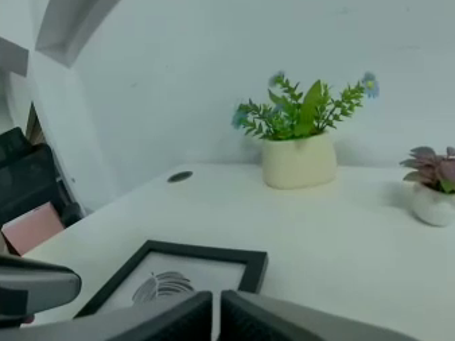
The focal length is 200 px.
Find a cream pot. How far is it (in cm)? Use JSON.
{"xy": [298, 162], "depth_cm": 28.7}
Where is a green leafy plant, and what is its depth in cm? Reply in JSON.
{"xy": [303, 111], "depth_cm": 28.1}
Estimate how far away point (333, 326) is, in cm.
6.2
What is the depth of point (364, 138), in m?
0.30
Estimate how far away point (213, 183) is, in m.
0.41
